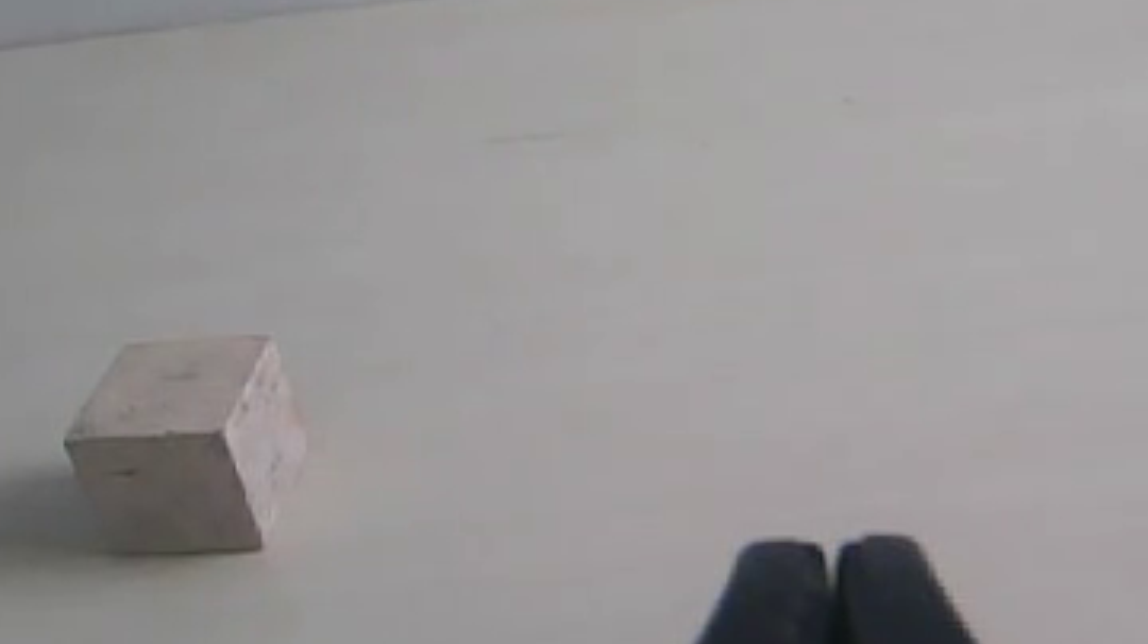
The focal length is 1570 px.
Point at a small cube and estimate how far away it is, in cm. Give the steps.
Pixel: (189, 441)
Edges: (179, 342), (191, 553)
Apparent size = sqrt((191 - 179)^2 + (553 - 342)^2) = 211 px
Physical size ≈ 5.2 cm
Distance from the camera = focal length * physical size / apparent size = 1570 * 5.2 / 211 = 38.7 cm
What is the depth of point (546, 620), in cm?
36.4
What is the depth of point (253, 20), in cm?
66.4
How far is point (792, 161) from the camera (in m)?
0.530
